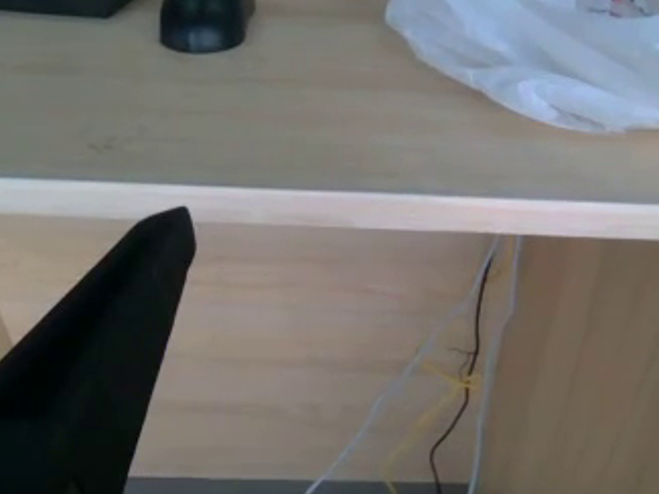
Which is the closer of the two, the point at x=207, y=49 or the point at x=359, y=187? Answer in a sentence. Out of the point at x=207, y=49 and the point at x=359, y=187, closest to the camera is the point at x=359, y=187.
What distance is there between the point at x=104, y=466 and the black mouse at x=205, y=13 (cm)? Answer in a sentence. The direct distance between the point at x=104, y=466 and the black mouse at x=205, y=13 works out to 35.7 centimetres.
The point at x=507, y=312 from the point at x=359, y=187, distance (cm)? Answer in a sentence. The vector from the point at x=507, y=312 to the point at x=359, y=187 has a length of 64.2 centimetres.
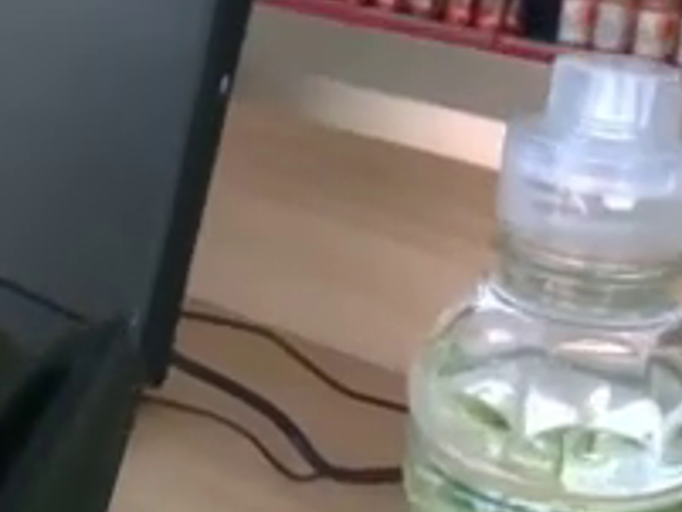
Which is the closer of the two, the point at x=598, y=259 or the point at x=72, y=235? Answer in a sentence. Out of the point at x=598, y=259 and the point at x=72, y=235, closest to the camera is the point at x=598, y=259.
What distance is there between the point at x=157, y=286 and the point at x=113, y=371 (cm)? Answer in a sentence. The direct distance between the point at x=157, y=286 and the point at x=113, y=371 works out to 17.4 centimetres.
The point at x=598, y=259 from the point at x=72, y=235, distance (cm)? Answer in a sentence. The vector from the point at x=598, y=259 to the point at x=72, y=235 has a length of 18.4 centimetres.
